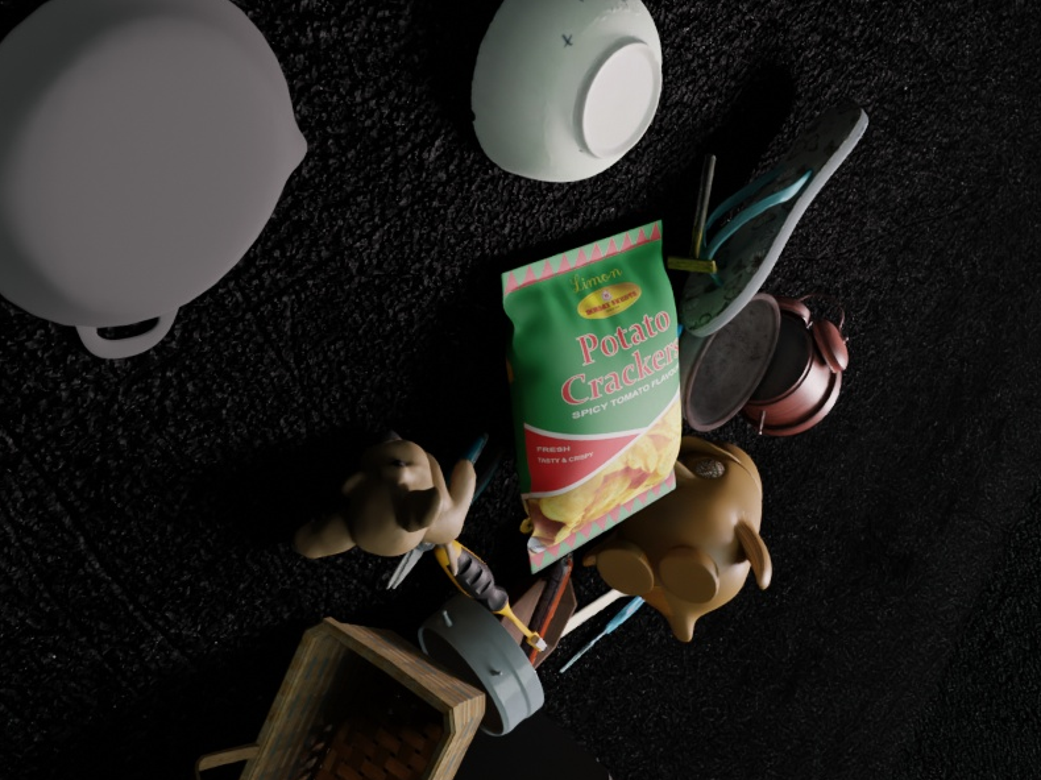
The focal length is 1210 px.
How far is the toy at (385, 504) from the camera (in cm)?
89.0
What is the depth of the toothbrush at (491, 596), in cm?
107.9
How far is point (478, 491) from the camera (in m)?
0.976
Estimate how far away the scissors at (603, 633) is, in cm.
134.7
